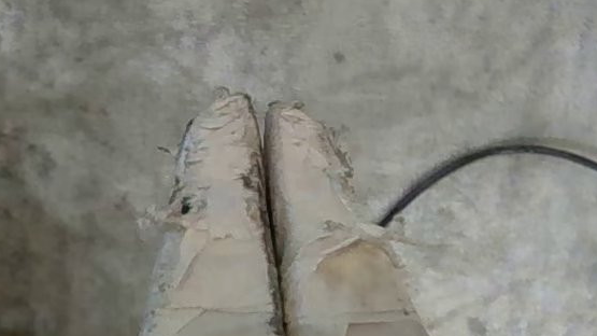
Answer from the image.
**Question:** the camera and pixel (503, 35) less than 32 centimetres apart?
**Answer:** No.

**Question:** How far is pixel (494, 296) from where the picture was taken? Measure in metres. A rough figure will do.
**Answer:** Roughly 0.58 metres.

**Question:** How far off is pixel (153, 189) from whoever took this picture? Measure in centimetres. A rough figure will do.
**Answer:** Approximately 53 centimetres.

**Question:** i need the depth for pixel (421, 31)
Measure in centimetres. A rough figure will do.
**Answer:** 52 centimetres.

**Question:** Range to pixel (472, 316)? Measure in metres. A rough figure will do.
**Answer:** I'd say 0.58 metres.

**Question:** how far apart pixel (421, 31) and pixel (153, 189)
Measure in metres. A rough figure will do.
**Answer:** Somewhere around 0.23 metres.

